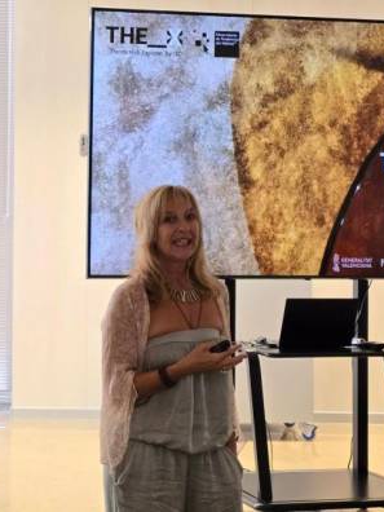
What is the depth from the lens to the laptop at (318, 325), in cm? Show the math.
Edges: (281, 325), (355, 325)
Physical size across the view ≈ 33.4 cm
Size in pixels = 355 - 281 = 74 px
Focal length ≈ 1030 px
Distance = focal length * physical size / size in pixels = 1030 * 33.4 / 74 = 464.9 cm
